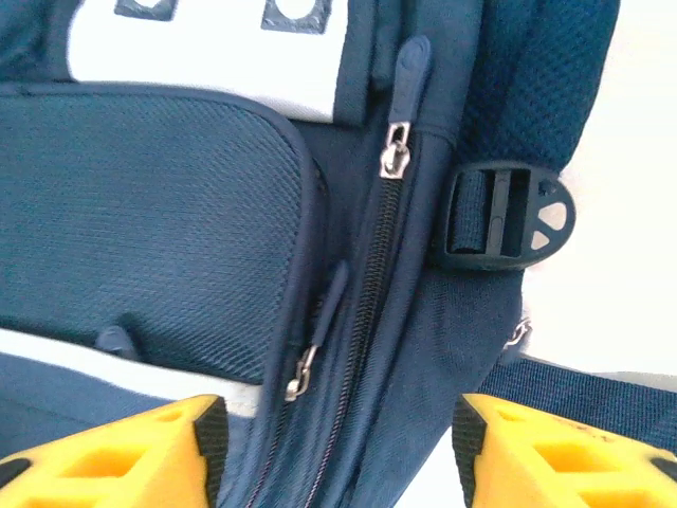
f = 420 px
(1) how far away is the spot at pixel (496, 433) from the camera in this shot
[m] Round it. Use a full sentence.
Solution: The z-distance from the camera to the spot at pixel (496, 433) is 0.07 metres.
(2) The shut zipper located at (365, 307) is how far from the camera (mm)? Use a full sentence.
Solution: From where the picture was taken, the shut zipper located at (365, 307) is about 139 millimetres away.
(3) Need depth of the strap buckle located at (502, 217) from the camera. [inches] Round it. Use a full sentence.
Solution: Seen from the camera, the strap buckle located at (502, 217) lies at a depth of 5 inches.
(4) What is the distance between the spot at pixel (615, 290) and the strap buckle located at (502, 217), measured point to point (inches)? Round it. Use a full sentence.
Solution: Between the spot at pixel (615, 290) and the strap buckle located at (502, 217), the distance is 3 inches.
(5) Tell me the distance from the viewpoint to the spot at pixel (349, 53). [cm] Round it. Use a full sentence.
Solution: Looking through the camera, the spot at pixel (349, 53) is about 15 centimetres away.
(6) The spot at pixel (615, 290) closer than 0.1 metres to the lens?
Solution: no
